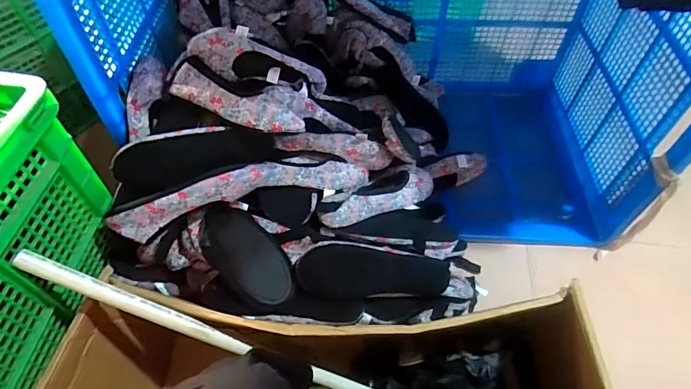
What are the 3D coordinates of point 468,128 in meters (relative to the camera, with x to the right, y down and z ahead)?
(0.353, -0.189, 1.274)

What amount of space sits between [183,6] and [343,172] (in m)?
0.520

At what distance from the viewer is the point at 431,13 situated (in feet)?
3.836

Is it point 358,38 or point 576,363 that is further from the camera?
point 358,38

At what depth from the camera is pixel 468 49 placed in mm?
1275

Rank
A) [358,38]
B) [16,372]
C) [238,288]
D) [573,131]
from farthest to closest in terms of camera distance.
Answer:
[573,131] → [358,38] → [238,288] → [16,372]

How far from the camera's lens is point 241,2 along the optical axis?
106.5 cm

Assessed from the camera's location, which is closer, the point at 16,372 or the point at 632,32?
the point at 16,372

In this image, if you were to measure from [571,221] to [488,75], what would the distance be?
0.493 m

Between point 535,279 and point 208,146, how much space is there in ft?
2.546

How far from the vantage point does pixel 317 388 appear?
0.846 meters

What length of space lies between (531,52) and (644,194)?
1.749 ft

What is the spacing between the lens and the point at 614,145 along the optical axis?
3.375ft

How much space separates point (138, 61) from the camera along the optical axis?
0.820 m

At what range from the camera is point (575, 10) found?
3.784ft

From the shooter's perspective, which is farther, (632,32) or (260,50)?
(632,32)

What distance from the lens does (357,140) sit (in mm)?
824

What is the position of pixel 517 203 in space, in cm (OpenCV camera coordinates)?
(43.3, 2.3, 111.8)

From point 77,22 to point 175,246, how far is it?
0.381m

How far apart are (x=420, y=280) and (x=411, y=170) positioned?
0.772 feet

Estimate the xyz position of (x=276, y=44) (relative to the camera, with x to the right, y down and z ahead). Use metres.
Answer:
(-0.175, -0.381, 1.125)

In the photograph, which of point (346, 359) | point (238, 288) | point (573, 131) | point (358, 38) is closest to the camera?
point (238, 288)

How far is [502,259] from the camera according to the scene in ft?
3.416
